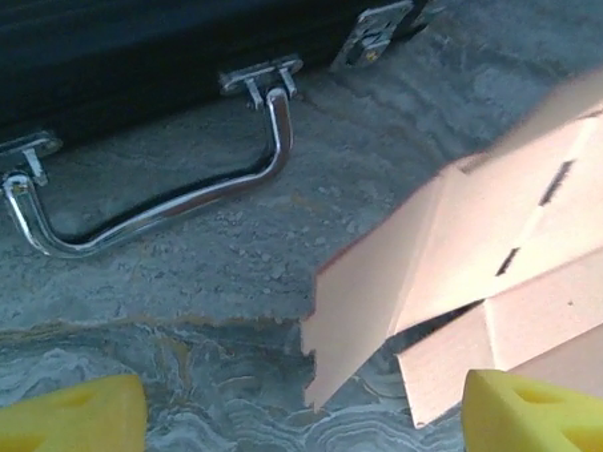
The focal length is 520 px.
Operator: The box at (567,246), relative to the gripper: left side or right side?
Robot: Right.
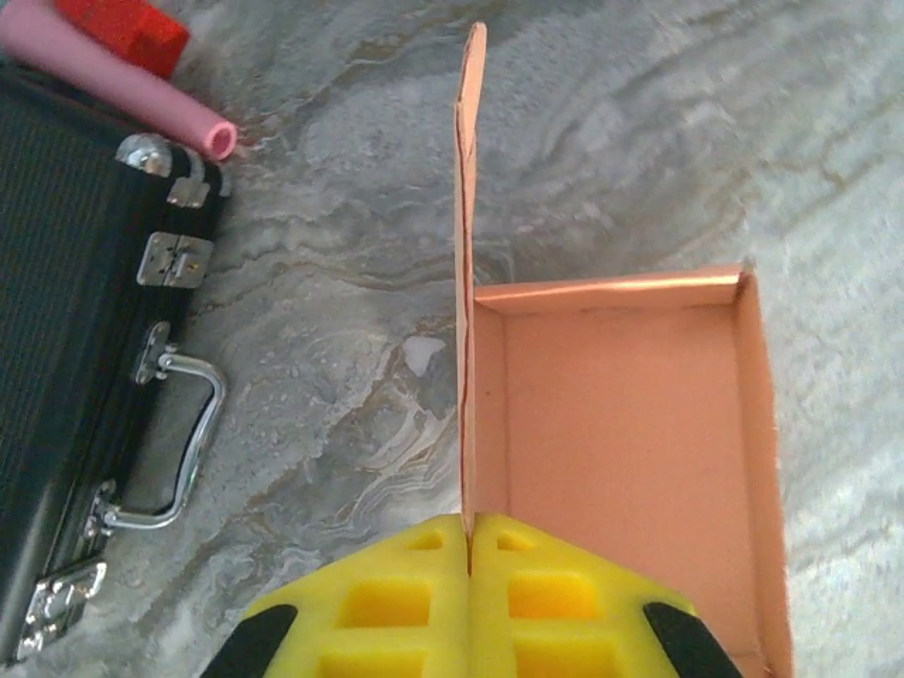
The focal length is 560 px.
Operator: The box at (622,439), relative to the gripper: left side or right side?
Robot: Right.
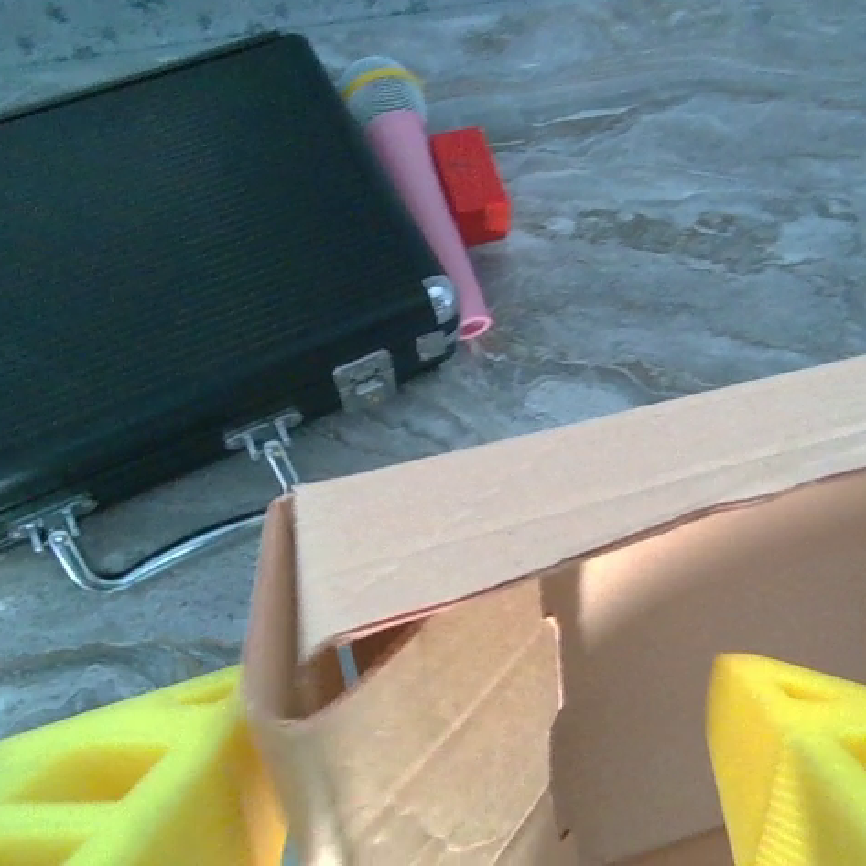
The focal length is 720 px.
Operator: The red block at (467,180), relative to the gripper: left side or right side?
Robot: Left.
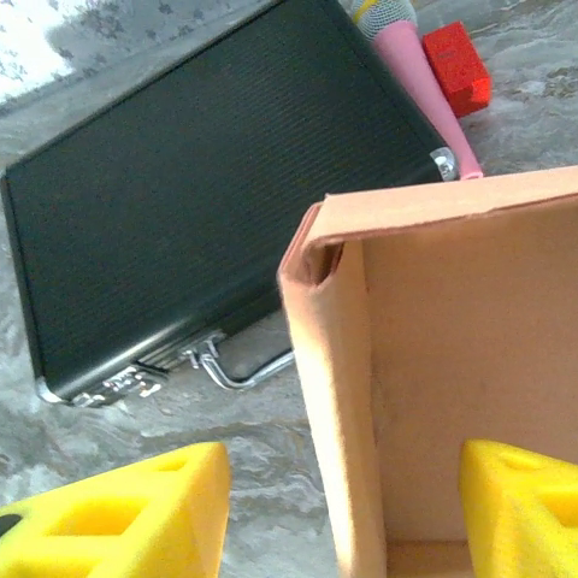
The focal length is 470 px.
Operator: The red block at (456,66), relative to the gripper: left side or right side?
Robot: Right.
